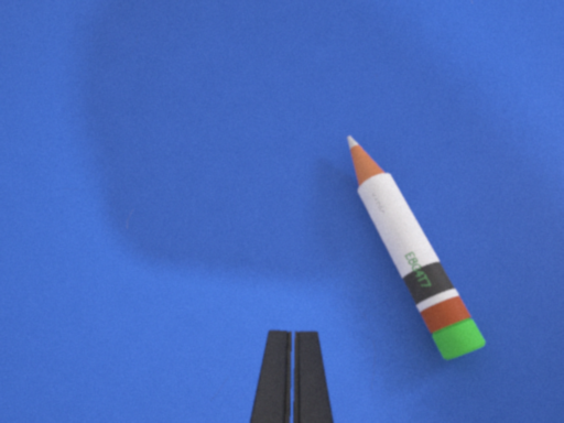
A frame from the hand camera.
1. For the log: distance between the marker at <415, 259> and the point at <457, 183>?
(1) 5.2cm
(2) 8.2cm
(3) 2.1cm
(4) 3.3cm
1
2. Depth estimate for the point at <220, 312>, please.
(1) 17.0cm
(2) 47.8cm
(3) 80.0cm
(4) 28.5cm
1
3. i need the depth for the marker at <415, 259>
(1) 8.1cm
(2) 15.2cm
2
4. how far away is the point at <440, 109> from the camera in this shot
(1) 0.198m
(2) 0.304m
1
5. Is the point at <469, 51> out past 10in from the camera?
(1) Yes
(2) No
2
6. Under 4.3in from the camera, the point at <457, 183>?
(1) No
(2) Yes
1
